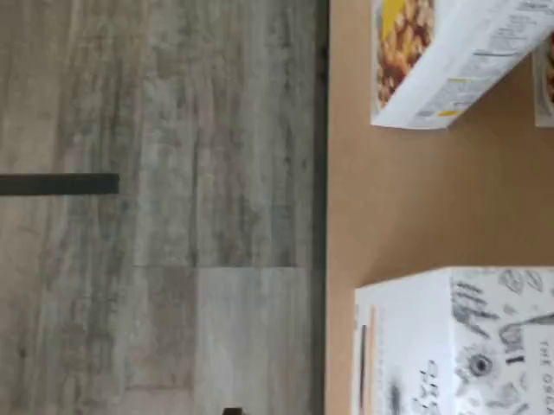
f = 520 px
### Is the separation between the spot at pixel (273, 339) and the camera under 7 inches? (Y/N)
N

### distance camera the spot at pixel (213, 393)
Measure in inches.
16.6 inches

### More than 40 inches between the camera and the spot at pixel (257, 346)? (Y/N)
N

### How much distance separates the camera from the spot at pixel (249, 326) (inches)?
17.1 inches

